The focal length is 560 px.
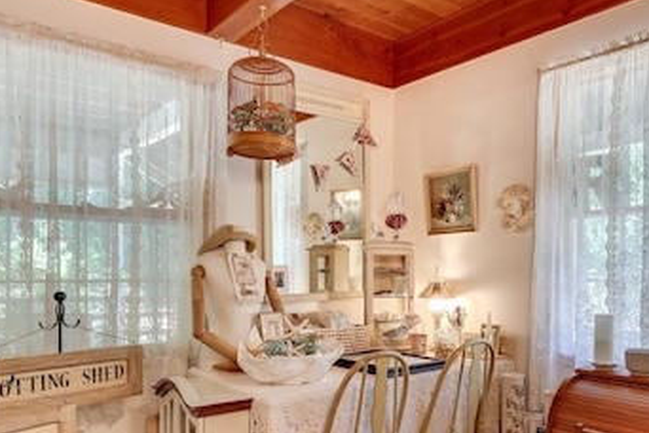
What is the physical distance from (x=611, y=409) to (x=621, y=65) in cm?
150

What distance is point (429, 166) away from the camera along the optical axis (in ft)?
11.3

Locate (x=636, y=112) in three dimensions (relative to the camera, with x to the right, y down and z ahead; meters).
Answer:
(1.37, -0.45, 2.35)

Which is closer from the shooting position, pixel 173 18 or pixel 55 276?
pixel 55 276

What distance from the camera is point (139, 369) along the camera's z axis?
7.81 ft

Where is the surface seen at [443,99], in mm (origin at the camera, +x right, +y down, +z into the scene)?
(730, -696, 3390)

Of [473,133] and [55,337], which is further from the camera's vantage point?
[473,133]

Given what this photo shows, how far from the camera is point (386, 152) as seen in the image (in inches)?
144

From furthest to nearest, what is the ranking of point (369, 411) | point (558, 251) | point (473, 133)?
point (473, 133) → point (558, 251) → point (369, 411)

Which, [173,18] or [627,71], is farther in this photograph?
[173,18]

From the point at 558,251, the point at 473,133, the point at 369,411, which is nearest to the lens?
the point at 369,411

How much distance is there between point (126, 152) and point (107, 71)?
1.17 ft

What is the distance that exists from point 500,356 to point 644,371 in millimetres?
883

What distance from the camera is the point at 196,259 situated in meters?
2.71

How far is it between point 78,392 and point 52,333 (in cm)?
28

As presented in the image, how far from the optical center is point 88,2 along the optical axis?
2661 mm

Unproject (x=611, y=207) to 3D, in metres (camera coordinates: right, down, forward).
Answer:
(1.28, -0.04, 2.37)

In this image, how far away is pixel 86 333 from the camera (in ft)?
8.03

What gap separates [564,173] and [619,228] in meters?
0.39

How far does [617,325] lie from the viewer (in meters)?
2.29

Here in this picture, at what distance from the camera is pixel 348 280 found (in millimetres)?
3299

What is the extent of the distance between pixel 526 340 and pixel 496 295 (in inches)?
12.1

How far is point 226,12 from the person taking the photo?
2.79 meters
